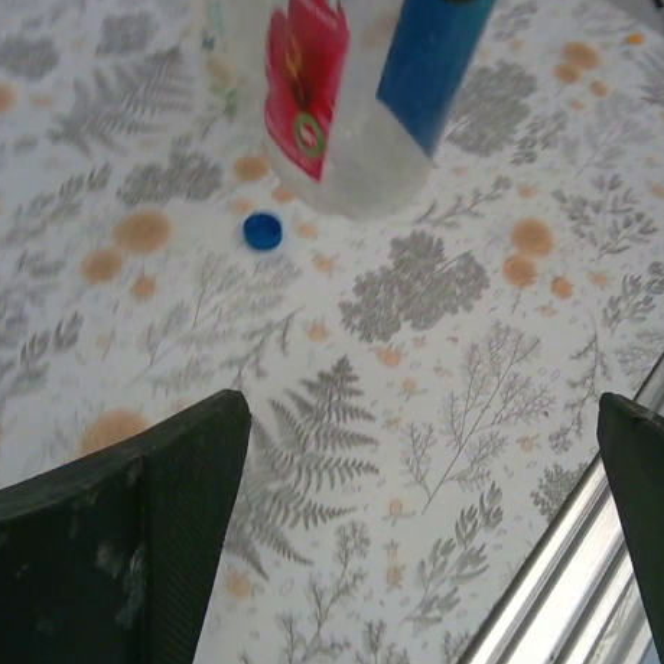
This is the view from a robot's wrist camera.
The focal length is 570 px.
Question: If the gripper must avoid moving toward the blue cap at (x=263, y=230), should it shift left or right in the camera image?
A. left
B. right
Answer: B

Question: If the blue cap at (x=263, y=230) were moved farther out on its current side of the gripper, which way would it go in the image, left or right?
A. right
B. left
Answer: B

